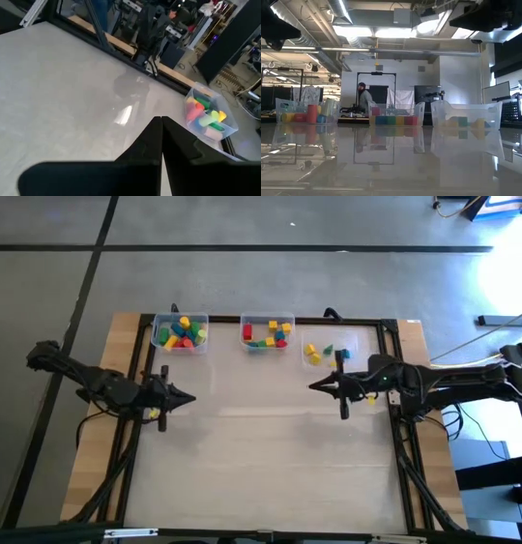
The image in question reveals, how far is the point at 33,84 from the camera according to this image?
416 millimetres

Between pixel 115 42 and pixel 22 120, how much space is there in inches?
20.34

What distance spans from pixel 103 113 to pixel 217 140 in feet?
1.202

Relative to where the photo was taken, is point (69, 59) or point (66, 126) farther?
point (69, 59)

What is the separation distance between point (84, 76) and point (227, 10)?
473.9cm

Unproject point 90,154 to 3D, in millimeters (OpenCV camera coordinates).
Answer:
(-77, 108, 348)

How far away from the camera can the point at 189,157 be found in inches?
2.33

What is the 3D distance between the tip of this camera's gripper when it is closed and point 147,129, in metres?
0.025

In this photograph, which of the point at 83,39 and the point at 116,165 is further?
the point at 83,39

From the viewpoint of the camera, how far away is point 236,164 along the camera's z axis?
34mm

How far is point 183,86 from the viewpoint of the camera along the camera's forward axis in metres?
0.730

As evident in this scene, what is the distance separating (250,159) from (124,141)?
2418 mm

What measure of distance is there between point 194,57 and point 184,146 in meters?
4.578

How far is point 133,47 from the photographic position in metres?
0.781

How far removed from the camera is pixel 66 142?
34.5 cm

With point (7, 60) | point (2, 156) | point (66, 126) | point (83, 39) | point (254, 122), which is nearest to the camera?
point (2, 156)

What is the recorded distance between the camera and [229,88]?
381.9cm

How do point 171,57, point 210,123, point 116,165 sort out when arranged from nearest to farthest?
point 116,165, point 210,123, point 171,57

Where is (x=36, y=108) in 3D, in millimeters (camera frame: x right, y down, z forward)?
(-190, 22, 372)

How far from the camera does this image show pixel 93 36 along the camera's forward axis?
2.294ft

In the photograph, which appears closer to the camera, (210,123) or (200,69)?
(210,123)

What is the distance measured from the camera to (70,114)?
0.397m

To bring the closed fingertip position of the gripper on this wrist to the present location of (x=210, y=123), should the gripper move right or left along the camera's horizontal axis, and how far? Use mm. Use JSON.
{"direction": "right", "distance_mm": 220}

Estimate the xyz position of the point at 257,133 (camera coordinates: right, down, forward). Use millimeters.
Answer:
(2143, 602, 2804)

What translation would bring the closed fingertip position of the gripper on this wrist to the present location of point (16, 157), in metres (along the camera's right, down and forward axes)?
(-0.199, 0.076, 0.182)

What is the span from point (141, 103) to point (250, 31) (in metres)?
3.175

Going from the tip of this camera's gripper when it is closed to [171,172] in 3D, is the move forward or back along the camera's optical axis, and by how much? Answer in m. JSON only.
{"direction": "back", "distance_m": 0.025}
